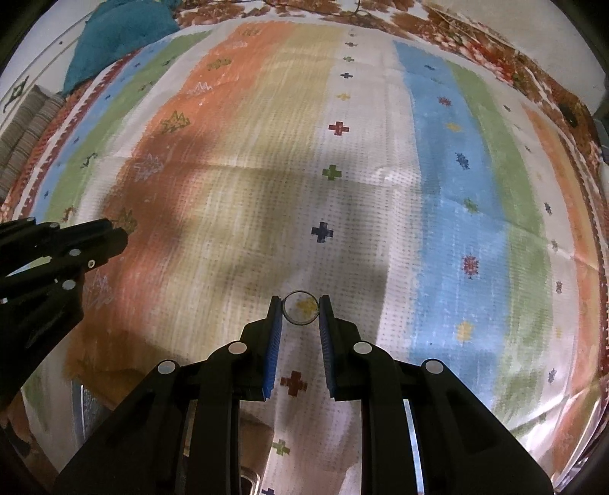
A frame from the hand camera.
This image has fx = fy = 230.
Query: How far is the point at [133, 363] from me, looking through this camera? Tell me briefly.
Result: Depth: 141 millimetres.
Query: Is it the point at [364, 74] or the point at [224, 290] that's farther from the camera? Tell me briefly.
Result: The point at [364, 74] is further.
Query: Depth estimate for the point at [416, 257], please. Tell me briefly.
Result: 169 millimetres or so.
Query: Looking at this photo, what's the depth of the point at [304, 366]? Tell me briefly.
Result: Around 148 millimetres.
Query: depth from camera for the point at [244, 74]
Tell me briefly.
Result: I'd say 242 millimetres.
